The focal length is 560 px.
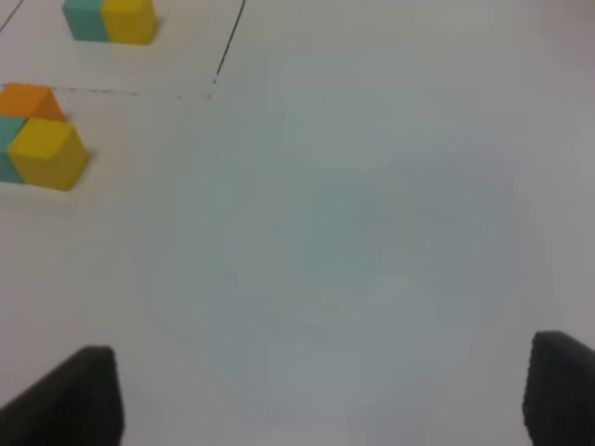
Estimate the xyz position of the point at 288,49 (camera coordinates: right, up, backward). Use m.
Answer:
(-0.007, 0.173, -0.549)

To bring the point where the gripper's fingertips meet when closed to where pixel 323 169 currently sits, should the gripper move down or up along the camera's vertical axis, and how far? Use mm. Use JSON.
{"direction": "up", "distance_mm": 77}

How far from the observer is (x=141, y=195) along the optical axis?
436 mm

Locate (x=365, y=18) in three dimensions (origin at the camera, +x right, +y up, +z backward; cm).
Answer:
(7.2, 21.5, -58.0)

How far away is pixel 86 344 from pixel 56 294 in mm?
47

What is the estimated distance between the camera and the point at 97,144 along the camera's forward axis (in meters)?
0.472

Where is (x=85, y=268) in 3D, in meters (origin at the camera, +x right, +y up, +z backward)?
(-0.147, -0.029, -0.395)

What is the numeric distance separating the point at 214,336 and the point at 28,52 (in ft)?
1.225

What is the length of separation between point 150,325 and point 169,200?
108 millimetres

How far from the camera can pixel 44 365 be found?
1.146 ft

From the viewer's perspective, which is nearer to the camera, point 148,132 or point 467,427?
point 467,427

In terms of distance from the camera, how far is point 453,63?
53.3 centimetres

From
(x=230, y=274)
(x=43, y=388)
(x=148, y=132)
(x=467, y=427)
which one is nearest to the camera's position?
(x=43, y=388)

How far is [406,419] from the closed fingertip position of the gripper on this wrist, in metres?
0.228

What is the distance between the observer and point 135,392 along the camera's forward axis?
338 millimetres

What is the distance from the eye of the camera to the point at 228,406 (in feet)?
1.087

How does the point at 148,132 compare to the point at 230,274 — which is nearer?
the point at 230,274

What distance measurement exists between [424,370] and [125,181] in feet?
0.873

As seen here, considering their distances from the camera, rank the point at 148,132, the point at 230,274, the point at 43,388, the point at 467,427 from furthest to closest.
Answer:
the point at 148,132, the point at 230,274, the point at 467,427, the point at 43,388

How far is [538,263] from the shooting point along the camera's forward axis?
391mm

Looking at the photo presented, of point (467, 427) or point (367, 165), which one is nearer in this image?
point (467, 427)

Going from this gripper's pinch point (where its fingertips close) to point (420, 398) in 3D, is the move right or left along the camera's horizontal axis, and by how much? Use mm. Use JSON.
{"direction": "right", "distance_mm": 69}

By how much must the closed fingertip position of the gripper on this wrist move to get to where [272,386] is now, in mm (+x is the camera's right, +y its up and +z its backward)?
(-18, -65, -219)

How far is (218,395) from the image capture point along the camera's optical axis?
0.336m

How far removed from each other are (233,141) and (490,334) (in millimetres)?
252

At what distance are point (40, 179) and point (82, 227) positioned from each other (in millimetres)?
55

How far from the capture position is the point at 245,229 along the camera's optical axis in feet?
1.356
